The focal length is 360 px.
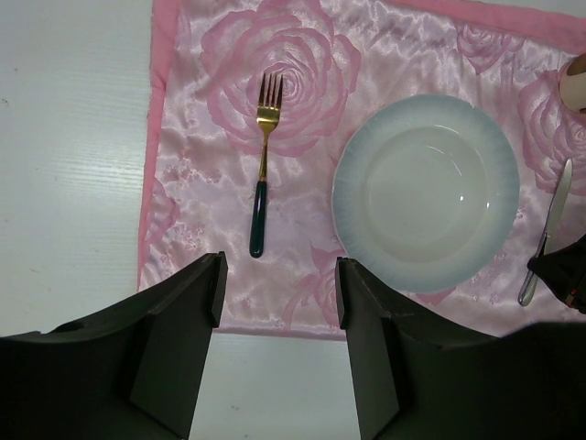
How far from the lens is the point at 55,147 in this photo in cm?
35.4

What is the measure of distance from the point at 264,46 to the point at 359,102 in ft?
0.374

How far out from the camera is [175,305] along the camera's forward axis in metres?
0.097

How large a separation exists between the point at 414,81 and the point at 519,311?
0.311m

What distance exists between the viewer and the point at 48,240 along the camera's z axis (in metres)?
0.366

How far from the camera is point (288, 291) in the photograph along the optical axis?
0.405 metres

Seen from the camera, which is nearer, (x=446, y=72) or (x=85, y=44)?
(x=85, y=44)

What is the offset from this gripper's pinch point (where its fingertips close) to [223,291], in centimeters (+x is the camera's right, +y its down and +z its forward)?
(-2.4, 1.3, 0.7)

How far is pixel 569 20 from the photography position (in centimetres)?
40.3

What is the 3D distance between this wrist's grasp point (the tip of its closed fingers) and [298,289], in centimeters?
26.4

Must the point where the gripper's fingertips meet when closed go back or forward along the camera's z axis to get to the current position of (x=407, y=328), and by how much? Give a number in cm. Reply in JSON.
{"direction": "back", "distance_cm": 7.4}

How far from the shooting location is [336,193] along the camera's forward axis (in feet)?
1.190

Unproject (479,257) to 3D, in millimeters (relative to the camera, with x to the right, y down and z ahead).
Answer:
(206, 37, 395)

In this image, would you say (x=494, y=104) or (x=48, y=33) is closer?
(x=48, y=33)

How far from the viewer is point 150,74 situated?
0.354m

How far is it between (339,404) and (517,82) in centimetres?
43.2

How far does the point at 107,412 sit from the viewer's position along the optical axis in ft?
0.220

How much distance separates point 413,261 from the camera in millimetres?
398

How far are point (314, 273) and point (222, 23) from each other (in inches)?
10.88

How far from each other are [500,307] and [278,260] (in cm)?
28.5

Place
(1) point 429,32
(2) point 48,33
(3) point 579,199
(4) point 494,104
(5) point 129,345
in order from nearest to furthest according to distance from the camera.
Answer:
(5) point 129,345 → (2) point 48,33 → (1) point 429,32 → (4) point 494,104 → (3) point 579,199

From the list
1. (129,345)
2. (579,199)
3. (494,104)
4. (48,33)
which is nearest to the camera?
(129,345)

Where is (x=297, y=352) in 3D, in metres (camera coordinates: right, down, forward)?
(0.005, 0.152, 0.422)

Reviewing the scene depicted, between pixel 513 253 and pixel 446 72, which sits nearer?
pixel 446 72

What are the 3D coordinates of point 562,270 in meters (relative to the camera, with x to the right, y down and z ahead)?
(0.292, 0.051, 0.385)

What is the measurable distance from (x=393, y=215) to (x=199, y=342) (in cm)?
32.7

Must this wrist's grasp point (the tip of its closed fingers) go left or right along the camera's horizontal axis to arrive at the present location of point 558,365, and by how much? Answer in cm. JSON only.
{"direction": "right", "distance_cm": 3.0}
